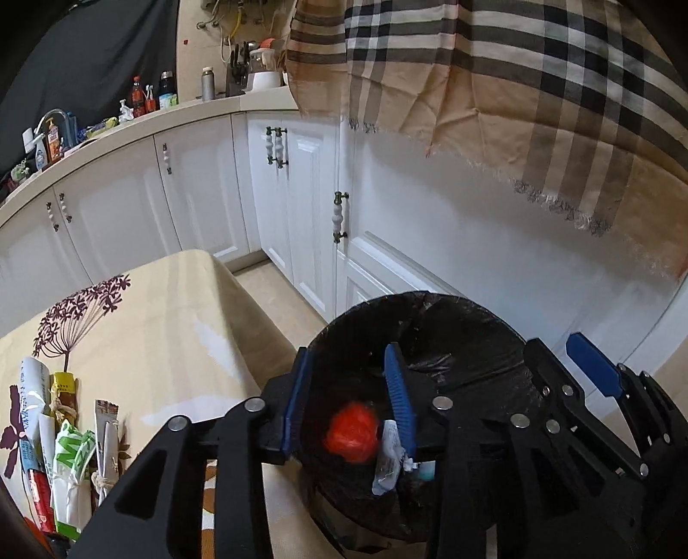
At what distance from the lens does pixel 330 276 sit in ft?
2.31

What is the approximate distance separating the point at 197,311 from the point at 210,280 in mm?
38

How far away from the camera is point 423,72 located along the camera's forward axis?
0.20 meters

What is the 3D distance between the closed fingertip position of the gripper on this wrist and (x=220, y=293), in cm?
13.3

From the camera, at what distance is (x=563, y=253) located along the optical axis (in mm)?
223

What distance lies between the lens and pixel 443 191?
332mm

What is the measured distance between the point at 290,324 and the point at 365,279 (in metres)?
0.48

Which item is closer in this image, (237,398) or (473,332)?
(237,398)

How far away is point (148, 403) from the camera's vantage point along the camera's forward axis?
0.12m

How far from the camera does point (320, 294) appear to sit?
81.1 centimetres

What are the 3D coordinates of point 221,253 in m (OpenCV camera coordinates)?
(-0.553, -0.154, 1.053)

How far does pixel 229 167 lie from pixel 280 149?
14.79 inches

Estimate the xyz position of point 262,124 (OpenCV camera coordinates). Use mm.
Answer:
(-270, -518, 686)

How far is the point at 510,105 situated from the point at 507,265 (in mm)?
198

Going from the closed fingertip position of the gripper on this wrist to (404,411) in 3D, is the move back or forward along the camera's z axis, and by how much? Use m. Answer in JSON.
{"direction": "back", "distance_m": 0.050}

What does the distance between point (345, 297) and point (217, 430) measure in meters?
0.62

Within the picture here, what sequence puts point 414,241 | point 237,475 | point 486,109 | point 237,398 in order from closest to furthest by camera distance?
point 237,475 → point 237,398 → point 486,109 → point 414,241

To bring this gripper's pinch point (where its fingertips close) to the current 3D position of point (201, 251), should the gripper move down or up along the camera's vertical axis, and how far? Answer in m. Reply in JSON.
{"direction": "up", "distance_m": 0.073}

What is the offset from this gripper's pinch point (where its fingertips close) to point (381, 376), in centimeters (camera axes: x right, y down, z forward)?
(4.5, 8.2, 20.5)

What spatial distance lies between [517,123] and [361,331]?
283 mm

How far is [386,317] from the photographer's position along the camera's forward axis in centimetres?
31.8

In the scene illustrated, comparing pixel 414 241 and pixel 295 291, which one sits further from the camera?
pixel 295 291

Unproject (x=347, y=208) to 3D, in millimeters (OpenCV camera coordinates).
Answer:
(-1, -161, 516)

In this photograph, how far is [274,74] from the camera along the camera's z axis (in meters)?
0.81

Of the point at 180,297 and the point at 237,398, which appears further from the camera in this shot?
the point at 180,297

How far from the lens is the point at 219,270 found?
237mm

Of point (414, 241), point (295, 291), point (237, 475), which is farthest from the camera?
point (295, 291)
